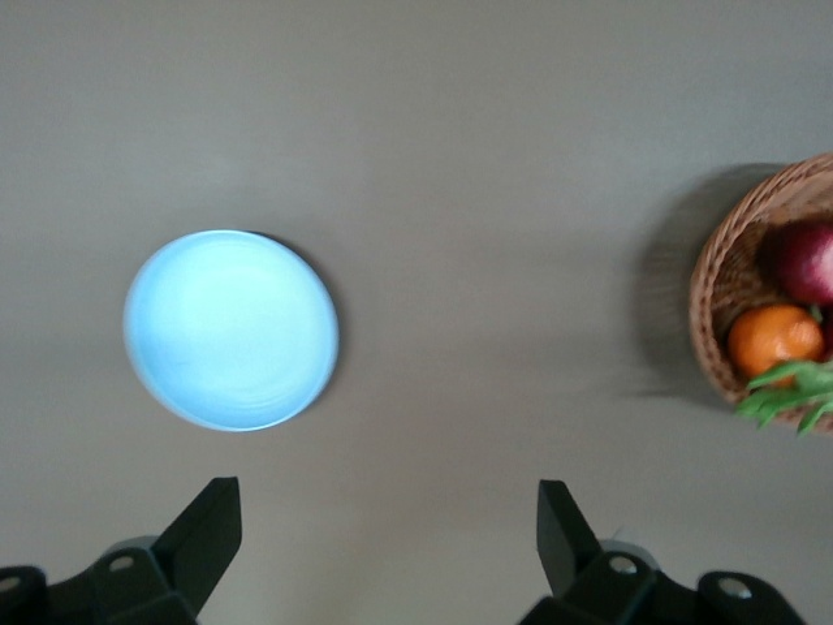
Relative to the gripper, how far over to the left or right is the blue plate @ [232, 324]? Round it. left: 18 cm
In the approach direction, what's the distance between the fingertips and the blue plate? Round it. 33 cm
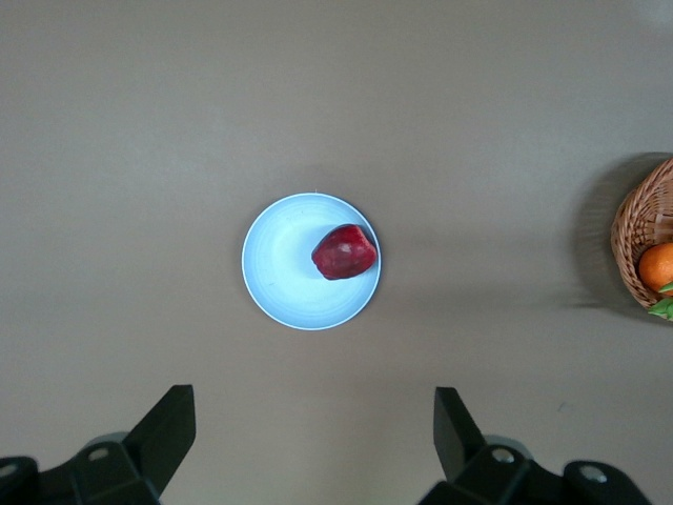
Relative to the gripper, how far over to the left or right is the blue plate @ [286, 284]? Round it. left: 7 cm
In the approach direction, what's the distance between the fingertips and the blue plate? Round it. 44 cm
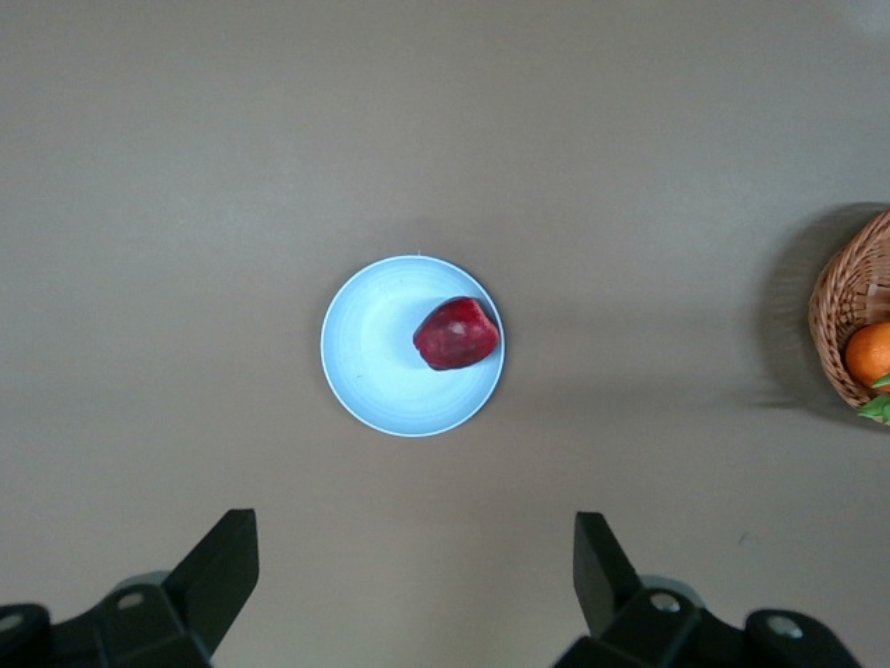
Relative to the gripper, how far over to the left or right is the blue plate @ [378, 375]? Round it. left: 7 cm
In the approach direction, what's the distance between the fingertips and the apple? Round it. 38 cm
